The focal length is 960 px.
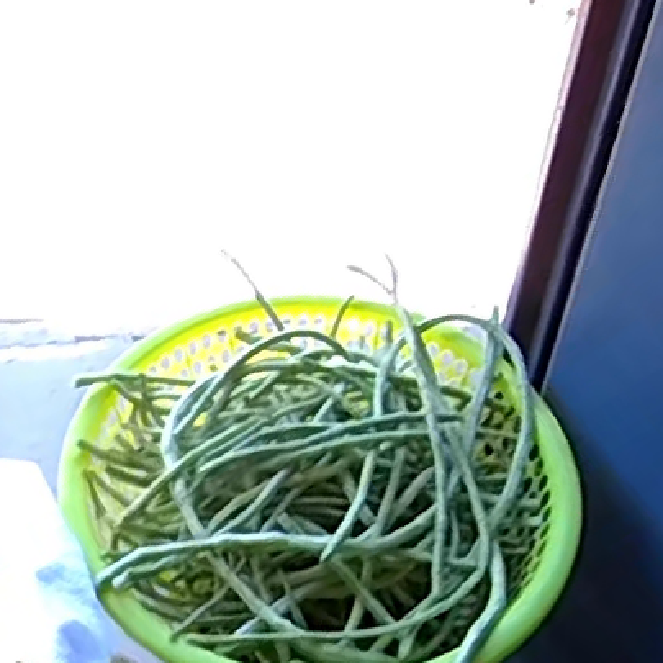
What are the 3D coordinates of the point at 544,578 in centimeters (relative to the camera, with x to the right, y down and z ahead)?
(13.0, 15.2, 61.0)

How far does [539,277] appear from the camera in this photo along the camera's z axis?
768 millimetres

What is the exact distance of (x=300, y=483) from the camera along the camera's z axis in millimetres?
657

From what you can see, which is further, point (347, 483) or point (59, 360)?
point (59, 360)

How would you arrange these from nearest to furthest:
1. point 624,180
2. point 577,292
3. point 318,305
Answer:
1. point 624,180
2. point 577,292
3. point 318,305

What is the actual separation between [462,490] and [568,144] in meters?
0.252

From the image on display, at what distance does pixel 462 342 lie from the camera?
29.91 inches

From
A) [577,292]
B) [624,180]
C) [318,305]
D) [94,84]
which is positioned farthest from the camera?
[94,84]

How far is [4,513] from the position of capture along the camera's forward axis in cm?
58.3

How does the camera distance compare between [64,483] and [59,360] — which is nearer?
[64,483]

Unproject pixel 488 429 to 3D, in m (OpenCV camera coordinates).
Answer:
(0.116, 0.073, 0.730)

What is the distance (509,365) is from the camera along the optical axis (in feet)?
2.393

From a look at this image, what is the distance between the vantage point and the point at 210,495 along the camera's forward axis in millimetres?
681

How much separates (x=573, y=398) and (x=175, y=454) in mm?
278

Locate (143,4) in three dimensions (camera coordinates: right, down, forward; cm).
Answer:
(-46.3, -80.5, 229.6)

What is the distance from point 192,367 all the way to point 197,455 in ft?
0.373

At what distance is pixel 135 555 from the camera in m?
0.598

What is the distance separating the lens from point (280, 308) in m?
0.795

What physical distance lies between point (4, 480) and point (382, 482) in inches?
10.09

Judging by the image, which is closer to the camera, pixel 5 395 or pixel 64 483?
pixel 64 483

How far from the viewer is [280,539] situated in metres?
0.622

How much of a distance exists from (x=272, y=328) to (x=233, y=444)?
0.143 meters

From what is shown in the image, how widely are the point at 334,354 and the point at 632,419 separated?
0.756 ft
